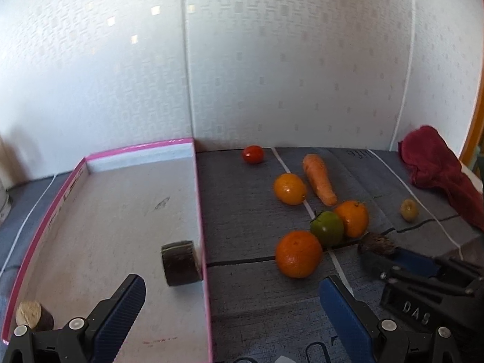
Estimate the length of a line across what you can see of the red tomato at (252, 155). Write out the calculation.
Real size ≈ 3.2 cm
Edge pixels: (241, 155), (264, 155)
Apparent size = 264 − 241 = 23 px
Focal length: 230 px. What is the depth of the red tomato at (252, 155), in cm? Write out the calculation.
Distance from the camera = focal length × real size ÷ apparent size = 230 × 3.2 ÷ 23 = 32.0 cm
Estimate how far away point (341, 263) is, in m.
0.190
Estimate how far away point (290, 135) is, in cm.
34.4
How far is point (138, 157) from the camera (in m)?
0.318
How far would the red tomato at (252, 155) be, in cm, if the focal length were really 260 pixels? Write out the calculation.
Distance from the camera = focal length × real size ÷ apparent size = 260 × 3.2 ÷ 23 = 36.2 cm
